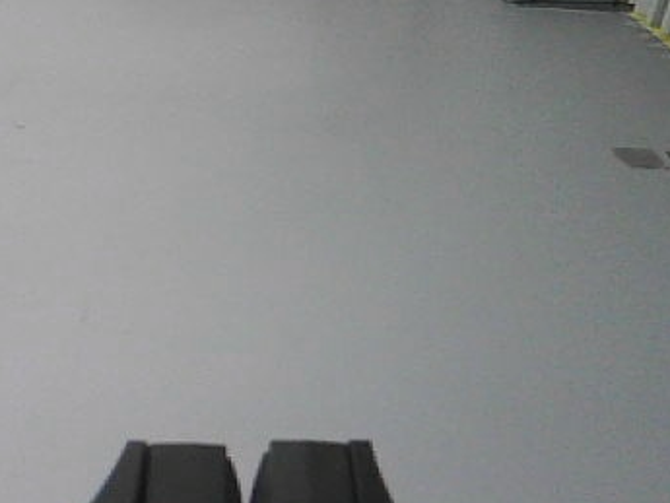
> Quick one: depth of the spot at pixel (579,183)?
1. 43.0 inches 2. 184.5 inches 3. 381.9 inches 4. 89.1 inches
4
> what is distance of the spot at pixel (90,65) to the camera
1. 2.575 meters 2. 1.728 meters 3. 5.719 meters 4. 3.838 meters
1
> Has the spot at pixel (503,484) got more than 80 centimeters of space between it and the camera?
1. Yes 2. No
1
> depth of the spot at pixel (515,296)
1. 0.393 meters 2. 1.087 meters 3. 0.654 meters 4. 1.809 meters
4
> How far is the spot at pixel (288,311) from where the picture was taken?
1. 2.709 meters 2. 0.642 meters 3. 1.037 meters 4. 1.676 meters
4
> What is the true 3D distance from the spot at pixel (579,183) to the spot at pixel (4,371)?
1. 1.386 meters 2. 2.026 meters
1
